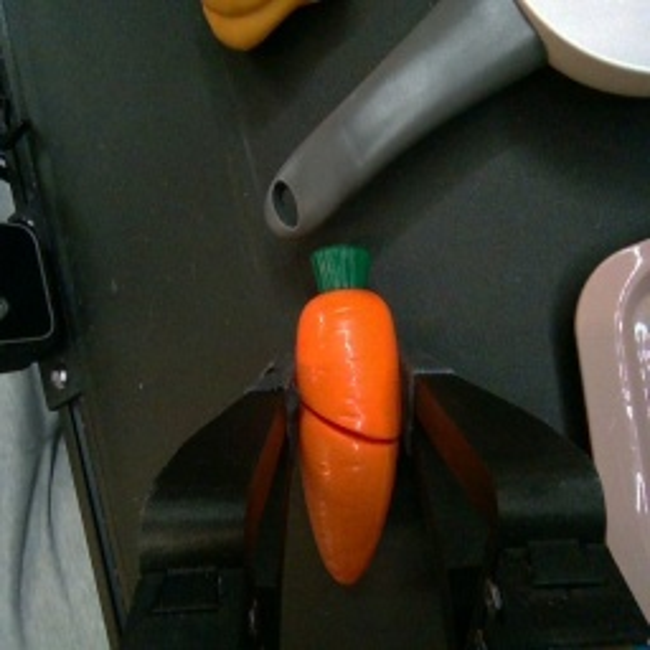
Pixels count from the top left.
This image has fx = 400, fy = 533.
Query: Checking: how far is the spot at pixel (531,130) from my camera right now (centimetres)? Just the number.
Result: 12.8
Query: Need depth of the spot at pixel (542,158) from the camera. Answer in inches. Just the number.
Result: 5.0
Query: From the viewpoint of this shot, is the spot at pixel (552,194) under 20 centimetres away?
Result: yes
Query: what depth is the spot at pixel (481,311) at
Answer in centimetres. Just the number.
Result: 13.3
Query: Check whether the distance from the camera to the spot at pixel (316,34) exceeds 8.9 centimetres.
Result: yes
